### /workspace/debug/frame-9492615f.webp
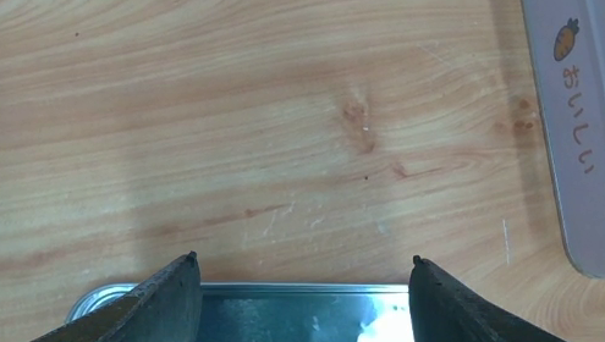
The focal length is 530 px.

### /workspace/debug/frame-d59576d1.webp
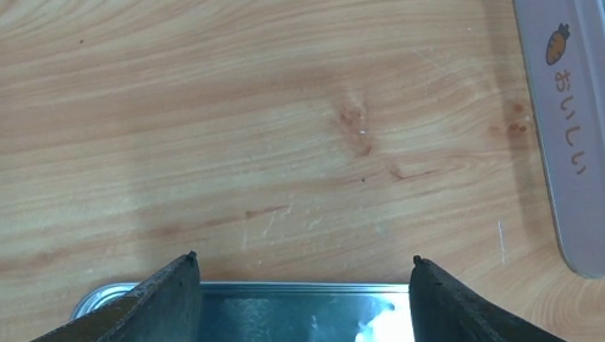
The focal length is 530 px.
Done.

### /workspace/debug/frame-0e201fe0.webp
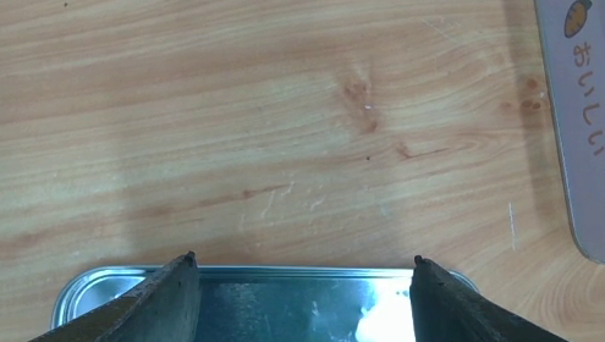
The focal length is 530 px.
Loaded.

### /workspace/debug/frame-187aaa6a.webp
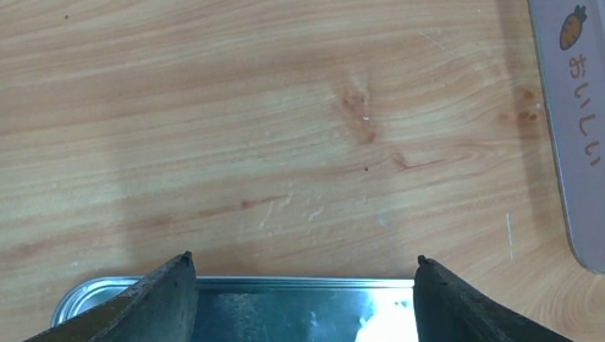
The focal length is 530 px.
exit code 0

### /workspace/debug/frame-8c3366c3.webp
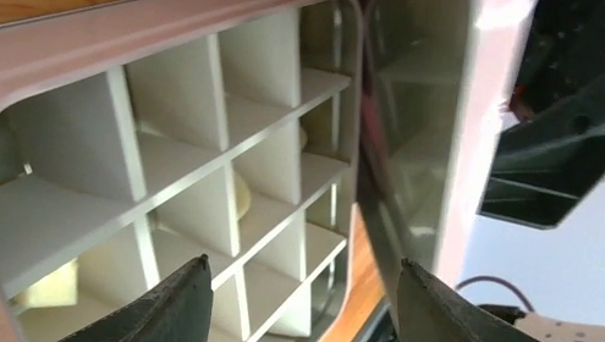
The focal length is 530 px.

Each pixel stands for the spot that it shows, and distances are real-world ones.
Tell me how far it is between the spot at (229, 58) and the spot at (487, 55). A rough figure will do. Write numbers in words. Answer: Twelve centimetres.
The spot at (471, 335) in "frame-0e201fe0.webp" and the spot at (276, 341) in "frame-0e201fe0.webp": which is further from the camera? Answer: The spot at (276, 341) in "frame-0e201fe0.webp".
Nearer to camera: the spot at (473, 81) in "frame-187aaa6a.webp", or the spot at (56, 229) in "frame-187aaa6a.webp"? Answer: The spot at (56, 229) in "frame-187aaa6a.webp".
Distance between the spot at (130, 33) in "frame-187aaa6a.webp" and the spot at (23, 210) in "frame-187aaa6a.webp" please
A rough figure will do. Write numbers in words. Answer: Nine centimetres.
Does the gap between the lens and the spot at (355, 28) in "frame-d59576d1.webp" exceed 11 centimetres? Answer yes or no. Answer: Yes.
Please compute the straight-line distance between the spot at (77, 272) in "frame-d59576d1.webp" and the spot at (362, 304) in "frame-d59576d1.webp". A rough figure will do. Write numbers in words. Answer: Thirteen centimetres.
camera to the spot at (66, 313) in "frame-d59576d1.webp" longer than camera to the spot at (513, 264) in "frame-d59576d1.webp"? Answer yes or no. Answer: No.
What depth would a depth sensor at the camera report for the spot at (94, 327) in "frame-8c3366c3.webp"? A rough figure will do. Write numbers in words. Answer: Nine centimetres.
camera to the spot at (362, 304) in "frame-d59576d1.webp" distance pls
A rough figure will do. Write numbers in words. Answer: Twenty-five centimetres.
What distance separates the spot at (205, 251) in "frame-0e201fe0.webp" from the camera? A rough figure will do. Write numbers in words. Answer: Twenty-three centimetres.
